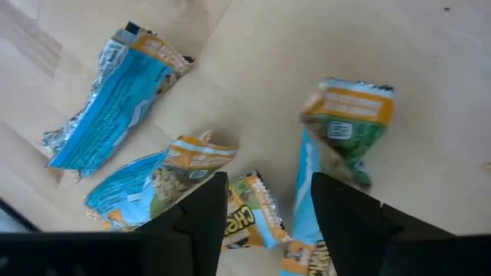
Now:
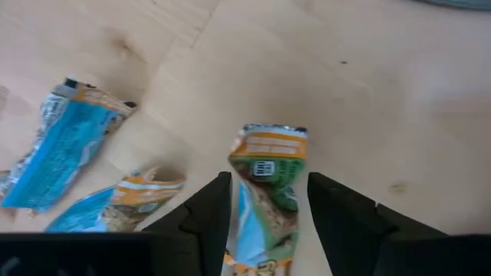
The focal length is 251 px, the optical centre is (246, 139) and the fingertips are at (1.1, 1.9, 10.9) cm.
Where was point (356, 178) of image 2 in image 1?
[441, 151]
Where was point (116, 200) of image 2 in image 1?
[170, 161]
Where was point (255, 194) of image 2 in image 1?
[330, 156]
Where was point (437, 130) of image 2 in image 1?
out of view
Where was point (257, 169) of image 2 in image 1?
[332, 131]
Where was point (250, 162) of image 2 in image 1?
[325, 122]
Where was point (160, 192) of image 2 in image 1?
[213, 157]
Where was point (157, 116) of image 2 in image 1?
[214, 76]
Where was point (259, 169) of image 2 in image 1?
[334, 131]
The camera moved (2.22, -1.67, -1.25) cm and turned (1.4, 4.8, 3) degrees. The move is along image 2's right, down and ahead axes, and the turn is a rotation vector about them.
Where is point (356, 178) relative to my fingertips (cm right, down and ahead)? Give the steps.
Same point in image 1: (441, 151)
Lens distortion: small
Corrected for the turn = (441, 151) rotated by (-1.4, -4.8, -3) degrees = (410, 147)
Shift in x = 410 - 356 = 54 px
Pixels from centre = 410 - 246 = 164 px
Depth = (focal length · move right - pixels from centre · move ahead) / shift = (251 · 2.22 - 164 · (-1.25)) / 54 = (557.22 - (-205)) / 54 = 762.22 / 54 = 14.1 cm
Right of the camera = (x - centre x) · depth / focal length = (356 - 246) · 14.1 / 251 = 6.2 cm
Down from the camera = (y - centre y) · depth / focal length = (178 - 139) · 14.1 / 251 = 2.2 cm
Offset = (right, down, depth) - fingertips = (6.2, 2.2, 14.1) - (1.1, 1.9, 10.9) = (5.1, 0.3, 3.2) cm
Would closing now pinch that exact spot? no
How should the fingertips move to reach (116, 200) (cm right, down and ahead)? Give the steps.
Same point in image 1: (170, 161)
Lens distortion: small
Corrected for the turn = (170, 161) rotated by (-1.4, -4.8, -3) degrees = (148, 173)
Shift in x = 148 - 116 = 32 px
Pixels from centre = 148 - 246 = -98 px
Depth = (focal length · move right - pixels from centre · move ahead) / shift = (251 · 2.22 - (-98) · (-1.25)) / 32 = (557.22 - 122.5) / 32 = 434.72 / 32 = 13.6 cm
Right of the camera = (x - centre x) · depth / focal length = (116 - 246) · 13.6 / 251 = -7.0 cm
Down from the camera = (y - centre y) · depth / focal length = (200 - 139) · 13.6 / 251 = 3.3 cm
Offset = (right, down, depth) - fingertips = (-7.0, 3.3, 13.6) - (1.1, 1.9, 10.9) = (-8.1, 1.4, 2.7) cm
Would closing now pinch that exact spot? no
